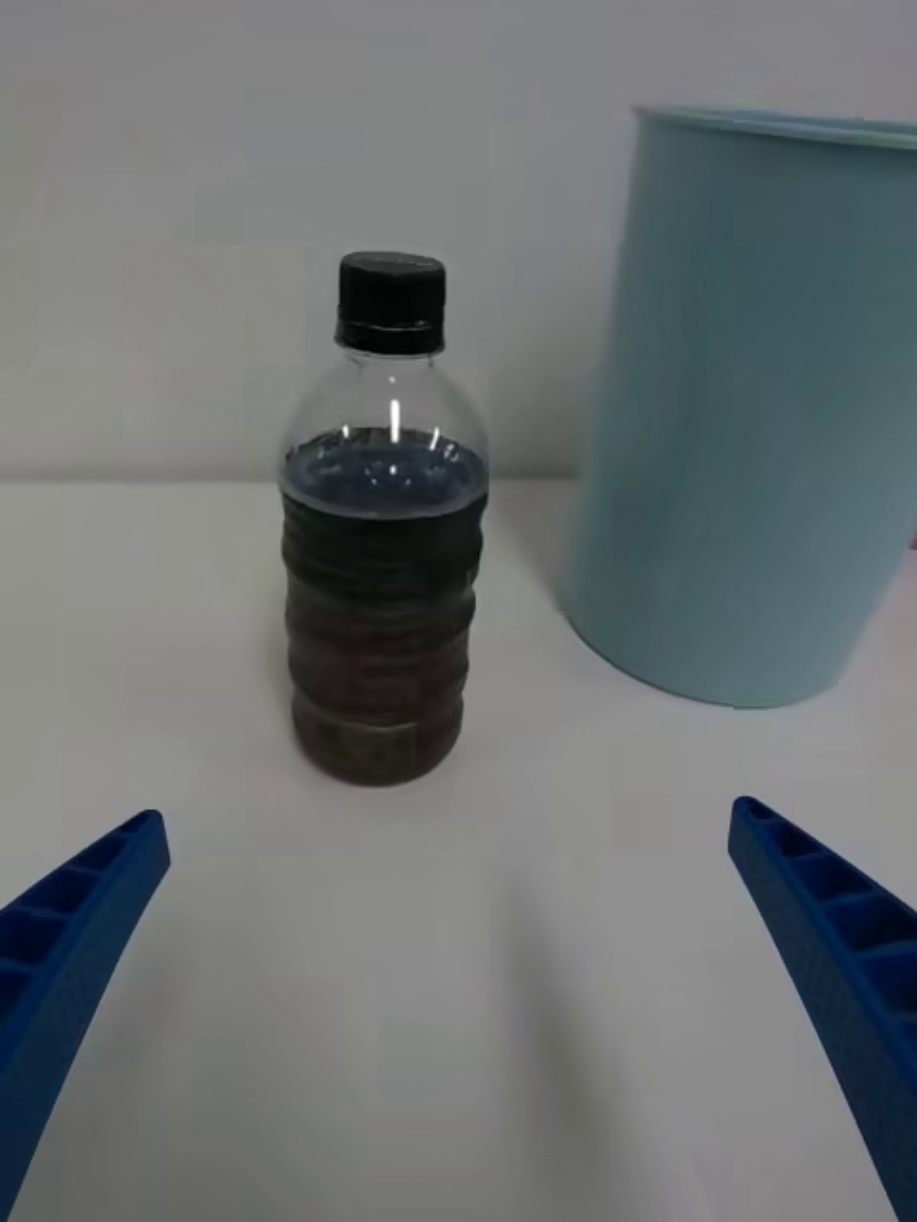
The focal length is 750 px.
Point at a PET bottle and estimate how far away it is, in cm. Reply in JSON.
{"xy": [383, 520], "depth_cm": 22.0}
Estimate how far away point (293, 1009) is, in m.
0.213
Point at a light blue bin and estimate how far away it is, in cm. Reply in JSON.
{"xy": [755, 403], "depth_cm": 26.1}
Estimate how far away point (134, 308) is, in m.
0.423
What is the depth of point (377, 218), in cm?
41.1
